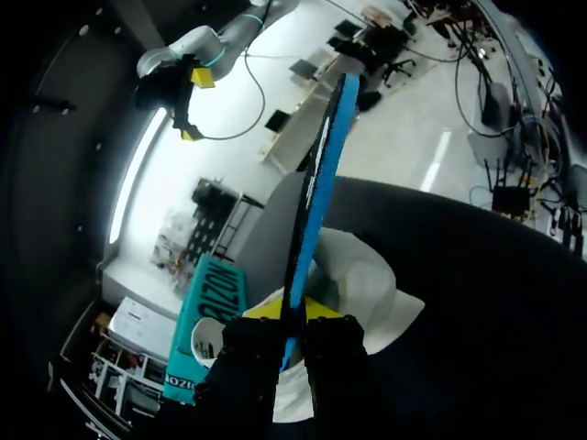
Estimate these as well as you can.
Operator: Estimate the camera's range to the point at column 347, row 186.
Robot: 0.3 m
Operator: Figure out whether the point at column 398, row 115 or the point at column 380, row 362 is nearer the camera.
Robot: The point at column 380, row 362
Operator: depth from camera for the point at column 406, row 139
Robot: 1.4 m
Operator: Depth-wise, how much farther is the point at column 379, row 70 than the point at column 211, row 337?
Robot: 2.3 m
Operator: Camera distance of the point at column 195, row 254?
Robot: 2.7 m
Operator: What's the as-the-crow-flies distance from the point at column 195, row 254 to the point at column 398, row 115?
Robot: 3.2 m
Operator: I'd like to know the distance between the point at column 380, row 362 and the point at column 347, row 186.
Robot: 0.3 m
